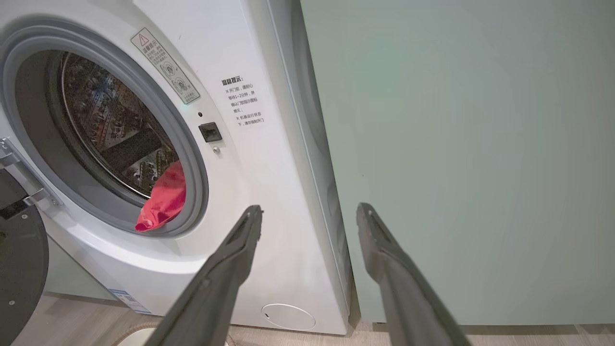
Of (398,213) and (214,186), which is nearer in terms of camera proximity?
(398,213)

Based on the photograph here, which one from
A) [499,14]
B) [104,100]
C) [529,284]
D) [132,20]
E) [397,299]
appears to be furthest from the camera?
[104,100]

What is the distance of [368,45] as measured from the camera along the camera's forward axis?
193 mm

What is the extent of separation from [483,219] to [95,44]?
474mm

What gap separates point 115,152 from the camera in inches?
21.72

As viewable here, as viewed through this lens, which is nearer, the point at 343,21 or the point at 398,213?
the point at 343,21

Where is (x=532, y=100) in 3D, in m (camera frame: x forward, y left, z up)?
(0.195, -0.197, 0.065)

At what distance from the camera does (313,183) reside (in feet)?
0.94

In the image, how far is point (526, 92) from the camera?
0.631ft

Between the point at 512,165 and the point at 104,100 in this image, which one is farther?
the point at 104,100

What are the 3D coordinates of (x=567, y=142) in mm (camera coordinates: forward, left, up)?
(208, -247, 31)

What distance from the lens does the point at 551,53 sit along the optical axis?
17.5 centimetres

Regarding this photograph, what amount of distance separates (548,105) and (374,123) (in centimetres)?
15.1

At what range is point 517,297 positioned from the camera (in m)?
0.33

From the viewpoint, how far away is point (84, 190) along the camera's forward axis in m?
0.41

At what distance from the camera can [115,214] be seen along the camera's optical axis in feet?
1.39

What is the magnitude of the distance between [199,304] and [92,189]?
51.7 centimetres

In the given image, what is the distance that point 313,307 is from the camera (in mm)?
426

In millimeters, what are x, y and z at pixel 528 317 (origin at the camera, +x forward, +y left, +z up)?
(357, -357, -230)

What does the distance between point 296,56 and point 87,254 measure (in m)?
0.61

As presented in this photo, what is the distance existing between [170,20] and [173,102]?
9.0 cm

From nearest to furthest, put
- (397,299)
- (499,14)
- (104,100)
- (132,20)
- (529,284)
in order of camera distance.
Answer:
(397,299) < (499,14) < (132,20) < (529,284) < (104,100)

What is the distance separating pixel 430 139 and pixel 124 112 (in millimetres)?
690
